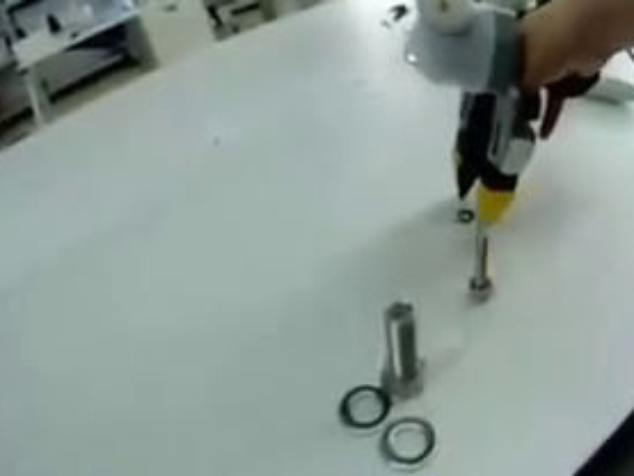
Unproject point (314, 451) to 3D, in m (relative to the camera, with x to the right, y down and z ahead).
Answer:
(0.002, 0.135, 0.288)

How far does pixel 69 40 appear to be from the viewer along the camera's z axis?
2.373 metres

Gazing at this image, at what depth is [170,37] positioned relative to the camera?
8.663ft

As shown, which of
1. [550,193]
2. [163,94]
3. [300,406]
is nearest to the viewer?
[300,406]

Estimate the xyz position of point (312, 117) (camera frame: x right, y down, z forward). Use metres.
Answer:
(-0.003, -0.169, 0.670)

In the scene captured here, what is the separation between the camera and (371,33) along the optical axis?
3.123 ft

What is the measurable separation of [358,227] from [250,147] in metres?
0.244

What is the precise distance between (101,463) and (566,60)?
17.65 inches

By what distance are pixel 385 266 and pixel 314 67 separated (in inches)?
21.64

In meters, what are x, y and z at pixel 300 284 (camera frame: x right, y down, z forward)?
(-0.013, 0.040, 0.411)

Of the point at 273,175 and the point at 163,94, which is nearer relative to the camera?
the point at 273,175

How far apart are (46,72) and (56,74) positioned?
102 millimetres

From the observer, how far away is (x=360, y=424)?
298 mm

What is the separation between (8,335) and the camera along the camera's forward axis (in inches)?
17.42

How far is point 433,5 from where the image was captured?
29.3 centimetres

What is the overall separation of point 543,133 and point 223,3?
4.449 m

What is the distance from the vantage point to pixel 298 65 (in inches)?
34.32

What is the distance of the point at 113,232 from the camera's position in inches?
21.72

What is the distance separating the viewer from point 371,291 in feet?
1.275

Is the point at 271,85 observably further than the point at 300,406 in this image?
Yes

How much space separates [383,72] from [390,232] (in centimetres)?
41.3

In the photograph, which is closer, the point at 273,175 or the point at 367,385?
the point at 367,385

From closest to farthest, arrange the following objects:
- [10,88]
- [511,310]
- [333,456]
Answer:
[333,456] → [511,310] → [10,88]
